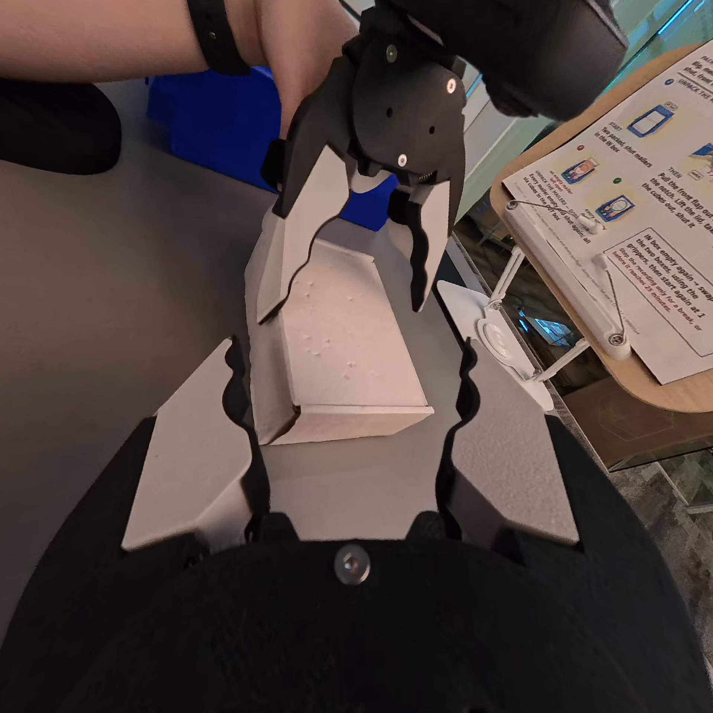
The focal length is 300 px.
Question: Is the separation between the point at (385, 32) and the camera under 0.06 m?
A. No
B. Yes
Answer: A

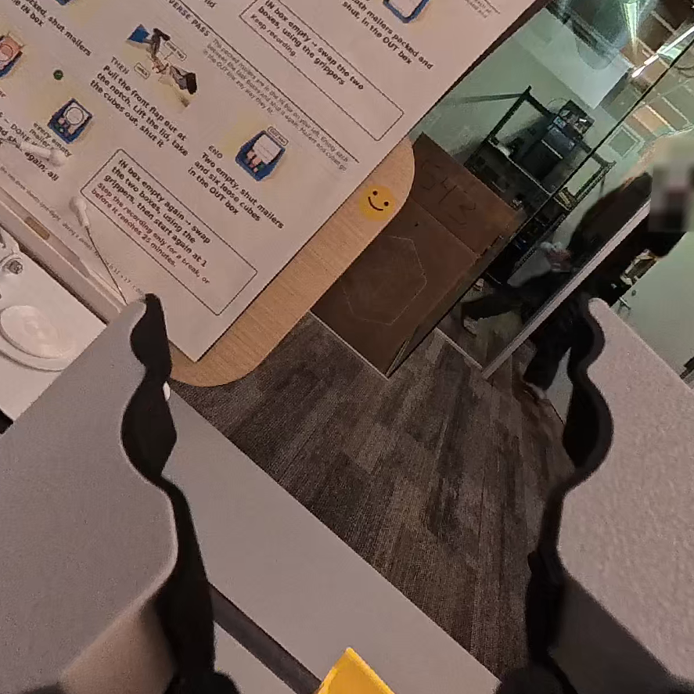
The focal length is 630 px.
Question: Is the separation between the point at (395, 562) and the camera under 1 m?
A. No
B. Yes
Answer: A

